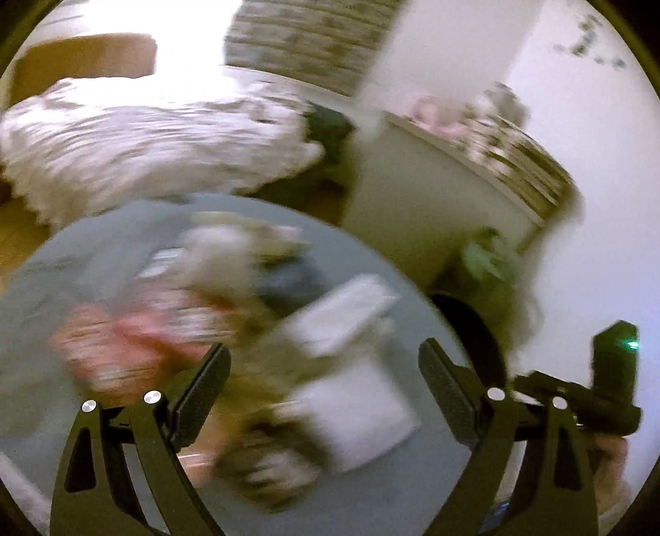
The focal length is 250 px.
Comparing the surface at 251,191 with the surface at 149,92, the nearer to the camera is the surface at 251,191.
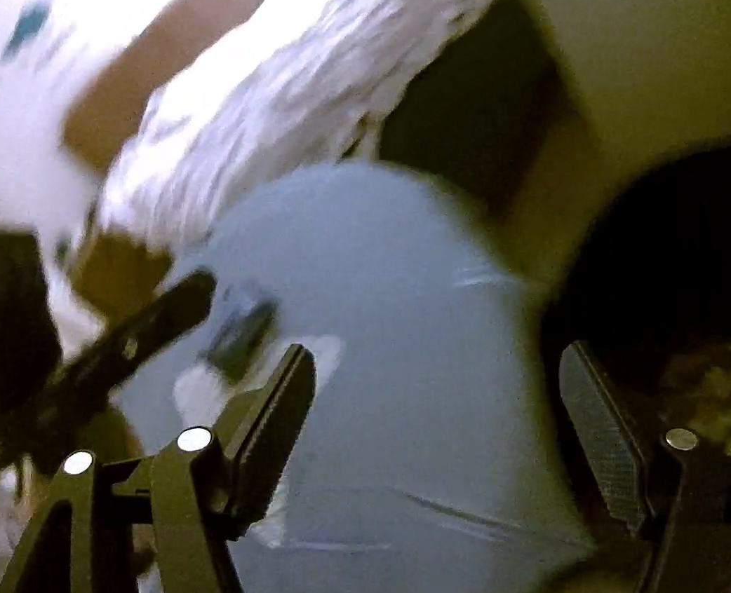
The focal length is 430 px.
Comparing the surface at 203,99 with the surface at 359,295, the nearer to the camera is the surface at 359,295.
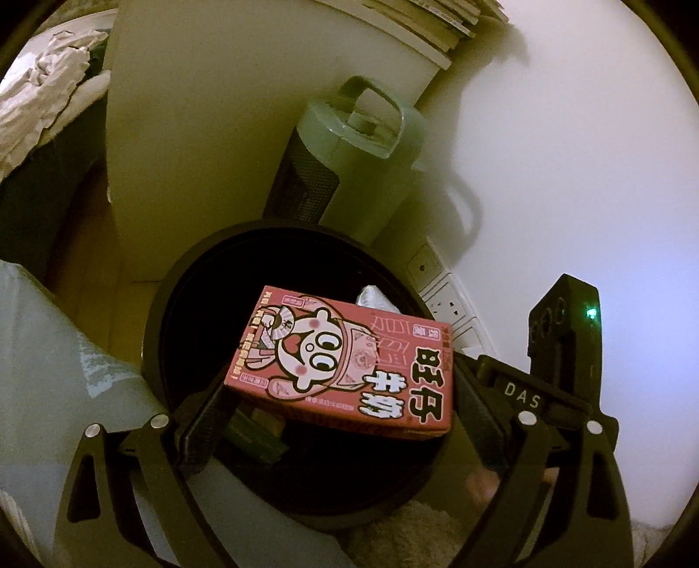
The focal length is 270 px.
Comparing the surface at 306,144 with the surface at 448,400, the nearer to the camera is the surface at 448,400.
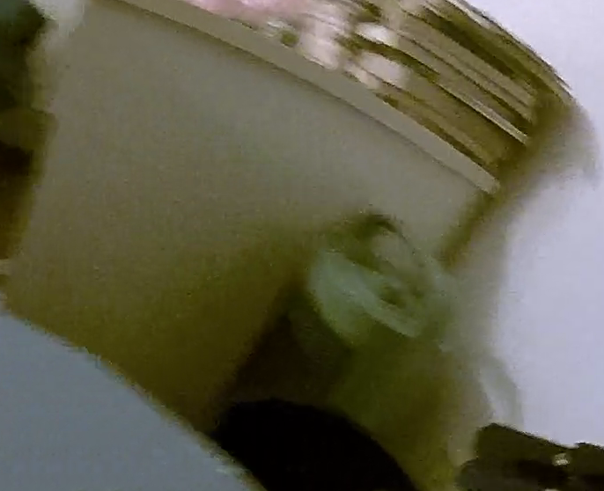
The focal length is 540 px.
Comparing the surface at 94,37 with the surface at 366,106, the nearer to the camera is the surface at 94,37.
